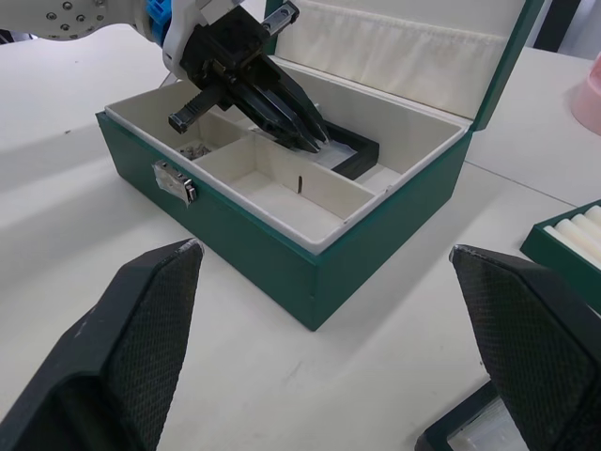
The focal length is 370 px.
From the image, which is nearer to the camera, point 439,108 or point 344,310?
point 344,310

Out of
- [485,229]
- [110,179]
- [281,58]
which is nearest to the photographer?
[485,229]

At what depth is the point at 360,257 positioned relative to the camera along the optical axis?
204mm

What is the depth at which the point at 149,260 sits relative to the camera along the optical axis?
0.250 ft

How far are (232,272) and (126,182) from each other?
0.141 meters

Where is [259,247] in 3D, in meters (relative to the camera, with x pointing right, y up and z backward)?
(-0.022, -0.012, -0.203)

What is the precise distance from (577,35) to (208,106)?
112.1cm

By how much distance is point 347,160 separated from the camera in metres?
0.300

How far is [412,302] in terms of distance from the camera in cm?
22.3

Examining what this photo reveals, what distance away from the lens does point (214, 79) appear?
25.2 cm

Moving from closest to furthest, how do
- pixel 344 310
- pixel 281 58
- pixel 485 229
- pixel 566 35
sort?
pixel 344 310 → pixel 485 229 → pixel 281 58 → pixel 566 35

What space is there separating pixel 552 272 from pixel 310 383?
0.140 m

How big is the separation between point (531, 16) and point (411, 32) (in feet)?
0.286

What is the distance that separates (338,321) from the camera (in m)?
0.213

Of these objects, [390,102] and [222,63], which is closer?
[222,63]

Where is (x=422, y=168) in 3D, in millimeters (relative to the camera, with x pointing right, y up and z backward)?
(76, 36, -224)

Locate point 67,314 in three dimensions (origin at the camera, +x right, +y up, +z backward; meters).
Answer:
(-0.137, -0.052, -0.215)

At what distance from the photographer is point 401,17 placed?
0.294m

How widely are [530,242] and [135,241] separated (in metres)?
0.270

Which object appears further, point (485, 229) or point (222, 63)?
point (485, 229)

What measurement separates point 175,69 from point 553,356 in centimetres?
26.2

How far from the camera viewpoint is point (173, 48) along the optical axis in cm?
23.4

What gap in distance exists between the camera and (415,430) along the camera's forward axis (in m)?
0.171
